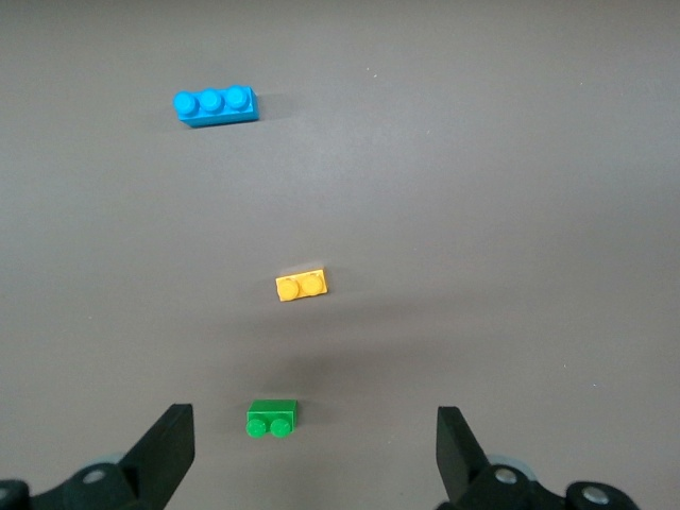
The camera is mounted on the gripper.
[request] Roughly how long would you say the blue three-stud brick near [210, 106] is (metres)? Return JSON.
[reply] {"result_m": 0.097}
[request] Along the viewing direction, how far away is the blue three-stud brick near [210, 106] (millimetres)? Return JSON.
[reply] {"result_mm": 500}
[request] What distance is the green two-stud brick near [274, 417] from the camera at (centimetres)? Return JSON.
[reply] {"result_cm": 55.9}
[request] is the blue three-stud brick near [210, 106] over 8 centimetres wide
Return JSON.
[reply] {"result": false}
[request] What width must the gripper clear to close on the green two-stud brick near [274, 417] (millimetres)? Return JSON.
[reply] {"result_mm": 65}
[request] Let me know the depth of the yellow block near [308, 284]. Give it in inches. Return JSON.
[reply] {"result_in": 21.0}
